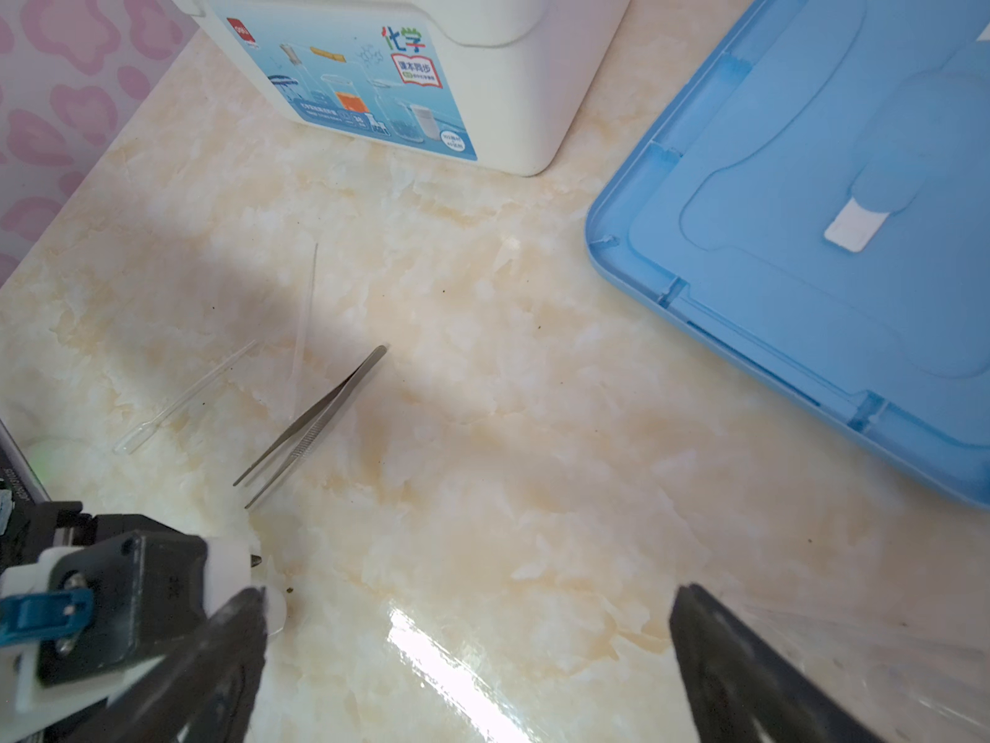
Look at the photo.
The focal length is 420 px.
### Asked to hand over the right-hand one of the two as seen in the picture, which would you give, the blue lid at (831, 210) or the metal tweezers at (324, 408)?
the blue lid

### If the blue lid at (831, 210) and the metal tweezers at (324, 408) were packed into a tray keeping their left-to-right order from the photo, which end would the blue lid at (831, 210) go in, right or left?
right

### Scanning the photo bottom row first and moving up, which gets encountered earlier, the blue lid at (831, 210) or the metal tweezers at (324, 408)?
the metal tweezers

